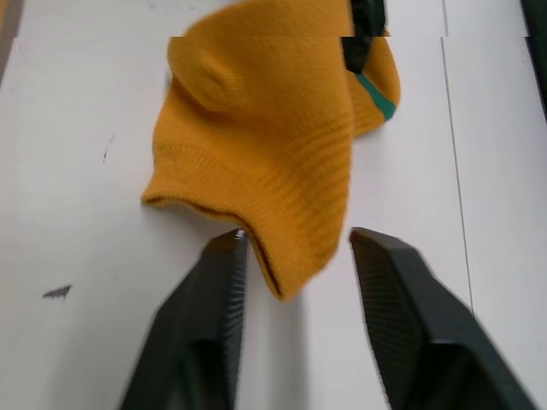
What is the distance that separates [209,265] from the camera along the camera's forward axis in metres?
0.075

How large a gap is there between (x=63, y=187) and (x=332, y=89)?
0.087 metres

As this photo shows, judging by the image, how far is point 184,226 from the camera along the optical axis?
0.119 m

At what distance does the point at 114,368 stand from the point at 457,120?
0.272 meters

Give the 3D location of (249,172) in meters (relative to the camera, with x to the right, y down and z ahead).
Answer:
(-0.008, -0.011, 0.113)

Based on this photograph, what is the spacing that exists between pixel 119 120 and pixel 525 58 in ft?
1.520

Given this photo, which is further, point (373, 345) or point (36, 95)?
point (36, 95)

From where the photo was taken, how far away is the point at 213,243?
8.9 cm

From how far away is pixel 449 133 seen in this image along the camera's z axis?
24.3 centimetres

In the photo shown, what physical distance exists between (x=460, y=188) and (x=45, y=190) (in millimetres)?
245

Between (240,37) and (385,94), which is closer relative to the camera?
(240,37)

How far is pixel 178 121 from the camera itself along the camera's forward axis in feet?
0.395

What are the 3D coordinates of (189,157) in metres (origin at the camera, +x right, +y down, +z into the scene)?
(-0.029, -0.016, 0.114)

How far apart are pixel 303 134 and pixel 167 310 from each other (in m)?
0.066

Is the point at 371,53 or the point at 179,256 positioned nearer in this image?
the point at 179,256

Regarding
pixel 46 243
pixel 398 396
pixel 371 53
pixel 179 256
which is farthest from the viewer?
pixel 371 53

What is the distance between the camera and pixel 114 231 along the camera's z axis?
10.5 cm

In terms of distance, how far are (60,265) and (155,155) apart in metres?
0.046

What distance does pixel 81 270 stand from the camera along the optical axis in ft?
0.320

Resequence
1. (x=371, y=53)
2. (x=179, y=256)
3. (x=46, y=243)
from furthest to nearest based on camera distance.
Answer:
(x=371, y=53), (x=179, y=256), (x=46, y=243)

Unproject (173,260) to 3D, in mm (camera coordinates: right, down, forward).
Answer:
(-34, 19, 114)

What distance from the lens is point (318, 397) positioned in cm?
13.3

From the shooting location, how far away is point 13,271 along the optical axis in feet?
0.292
